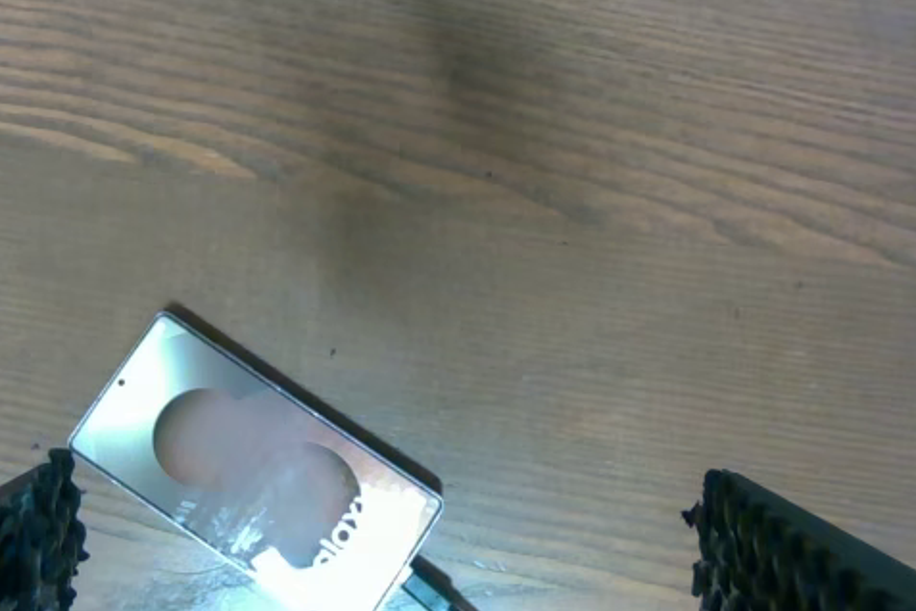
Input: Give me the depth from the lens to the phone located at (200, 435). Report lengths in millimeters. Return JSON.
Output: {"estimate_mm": 289}
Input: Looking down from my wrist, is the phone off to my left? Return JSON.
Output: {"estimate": true}
